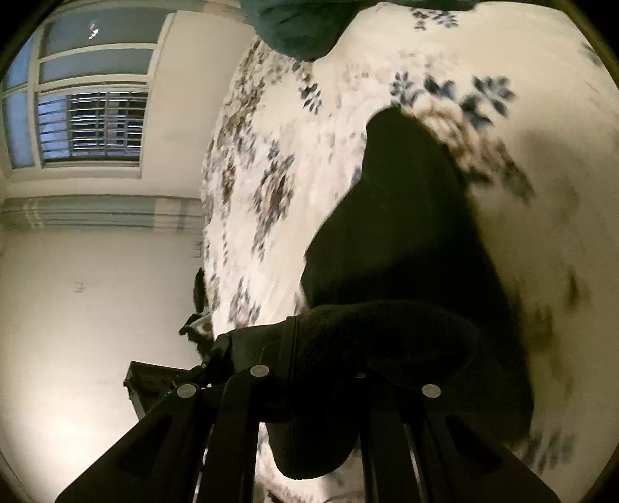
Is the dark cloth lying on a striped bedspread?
No, the bedspread under the dark cloth has a floral pattern.
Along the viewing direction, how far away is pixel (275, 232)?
The camera is 0.466 metres from pixel (275, 232).
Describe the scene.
A dark piece of fabric lies on a pale bedspread with a floral pattern, with black gripper parts in the foreground. The view is turned sideways, showing a pale wall and a window with horizontal slats on the left. Another dark greenish item is partly visible at the top.
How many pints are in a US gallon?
8 pints
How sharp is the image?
Somewhat soft and grainy
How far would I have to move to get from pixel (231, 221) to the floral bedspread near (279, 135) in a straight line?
About 0.338 metres apart.
